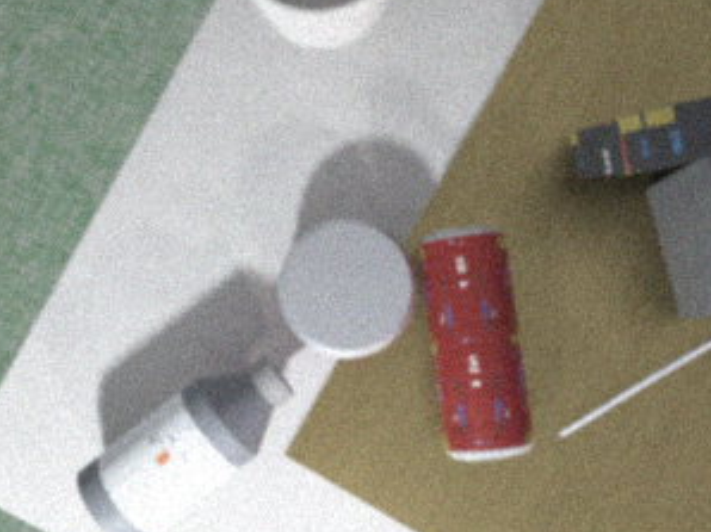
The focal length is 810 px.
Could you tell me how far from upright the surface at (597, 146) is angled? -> 0 deg.
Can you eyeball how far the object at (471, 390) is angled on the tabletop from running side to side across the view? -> 83 deg.
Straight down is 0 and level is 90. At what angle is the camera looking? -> 6 deg.
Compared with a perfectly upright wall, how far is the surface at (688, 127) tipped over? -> 80 deg.
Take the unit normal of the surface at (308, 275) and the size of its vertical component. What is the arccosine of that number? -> 0 deg.
